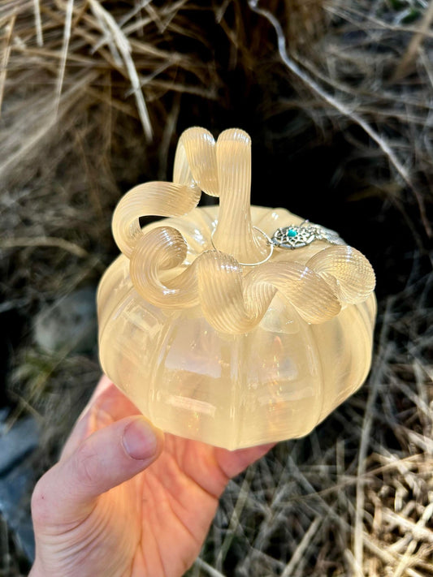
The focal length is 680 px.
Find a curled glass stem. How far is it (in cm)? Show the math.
Location: (232, 244)
Endpoints: (127, 193), (354, 303)
Apparent size = √((354 - 127)² + (303 - 193)²) = 252 px
True size ≈ 10.4 cm
Distance from the camera = focal length × true size / apparent size = 680 × 10.4 / 252 = 28.1 cm
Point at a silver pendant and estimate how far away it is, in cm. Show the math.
Location: (304, 235)
Endpoints: (270, 238), (339, 234)
Apparent size = √((339 - 270)² + (238 - 234)²) = 69 px
True size ≈ 3.2 cm
Distance from the camera = focal length × true size / apparent size = 680 × 3.2 / 69 = 31.5 cm
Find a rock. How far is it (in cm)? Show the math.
Location: (68, 323)
Endpoints: (40, 346), (95, 300)
Apparent size = √((95 - 40)² + (346 - 300)²) = 72 px
True size ≈ 5.4 cm
Distance from the camera = focal length × true size / apparent size = 680 × 5.4 / 72 = 51.0 cm
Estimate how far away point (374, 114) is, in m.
0.435
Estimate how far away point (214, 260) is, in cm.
26.3
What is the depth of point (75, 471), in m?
0.295
